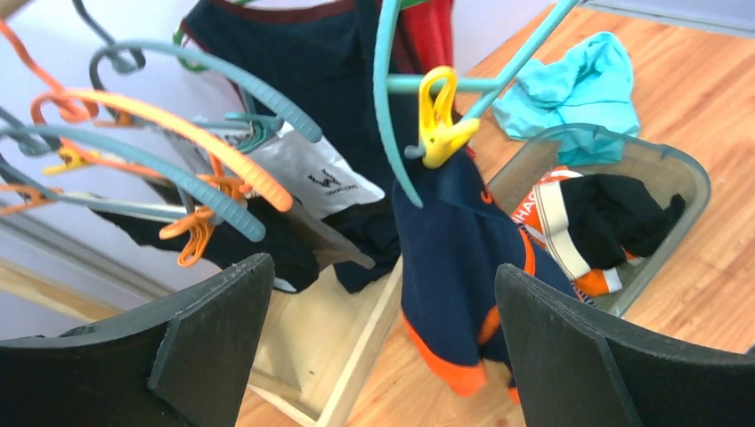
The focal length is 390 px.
Is the yellow clip seen at (444, 137) less than 0.03 metres away from the gripper tips or not?
No

